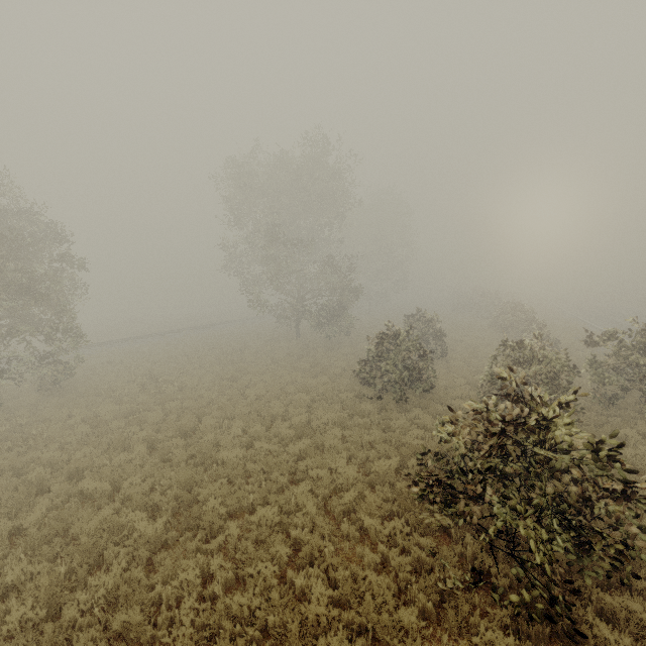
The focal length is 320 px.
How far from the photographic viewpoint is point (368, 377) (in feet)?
49.2

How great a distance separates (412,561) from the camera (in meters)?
6.54

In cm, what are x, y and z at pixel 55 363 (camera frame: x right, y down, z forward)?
(-1479, 226, 1783)

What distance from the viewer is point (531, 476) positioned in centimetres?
559

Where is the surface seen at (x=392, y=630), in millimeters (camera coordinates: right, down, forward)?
(1094, 4862, 5109)

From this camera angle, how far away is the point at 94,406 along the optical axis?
16.6 meters

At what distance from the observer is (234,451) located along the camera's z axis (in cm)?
1070

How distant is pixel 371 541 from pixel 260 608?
2.64 metres

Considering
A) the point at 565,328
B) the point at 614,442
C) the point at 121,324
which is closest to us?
the point at 614,442

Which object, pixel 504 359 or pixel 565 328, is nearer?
pixel 504 359

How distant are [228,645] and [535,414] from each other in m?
6.22

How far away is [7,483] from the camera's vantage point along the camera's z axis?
372 inches

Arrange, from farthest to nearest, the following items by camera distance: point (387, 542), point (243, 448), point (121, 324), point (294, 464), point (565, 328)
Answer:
point (121, 324), point (565, 328), point (243, 448), point (294, 464), point (387, 542)

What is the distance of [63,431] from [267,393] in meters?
8.49

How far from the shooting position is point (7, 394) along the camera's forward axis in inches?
720

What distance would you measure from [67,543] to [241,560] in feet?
14.2

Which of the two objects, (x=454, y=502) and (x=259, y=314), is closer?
(x=454, y=502)

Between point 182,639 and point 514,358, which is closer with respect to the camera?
point 182,639

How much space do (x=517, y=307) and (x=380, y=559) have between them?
88.6ft
